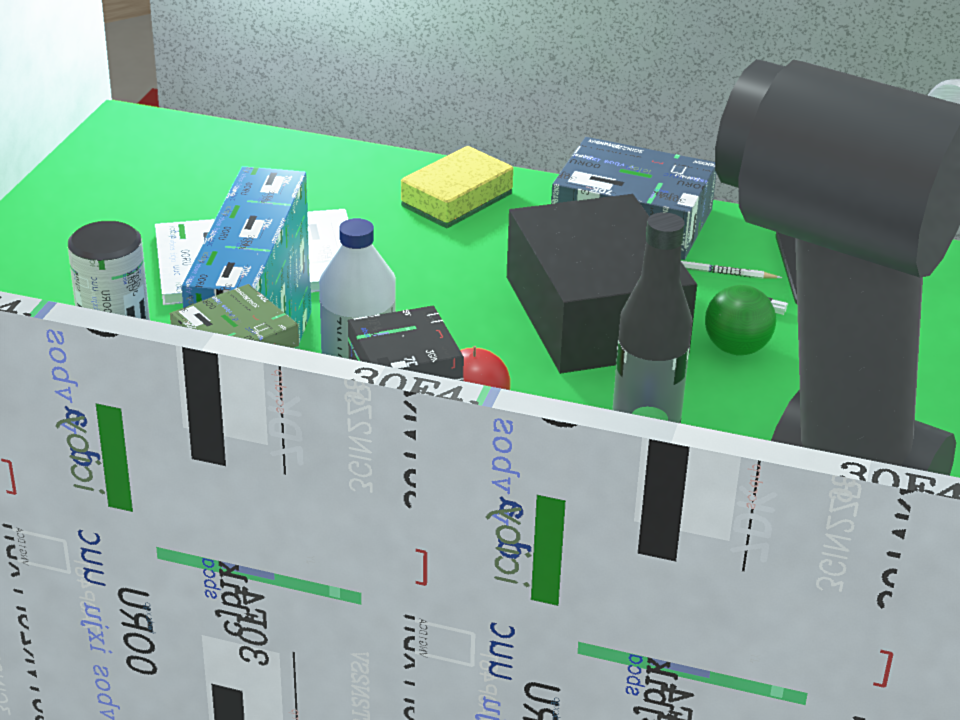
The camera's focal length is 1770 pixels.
Compare the depth of pixel [827, 284] and the can near [109, 268]. Which is farther? can near [109, 268]
Is the separation between the box near [580, 274] and the camera under 3 metres? Reply YES or NO. YES
If you measured straight from the ball near [740, 320] to pixel [664, 287] with a ruler, what would you get? (in meters) 0.21
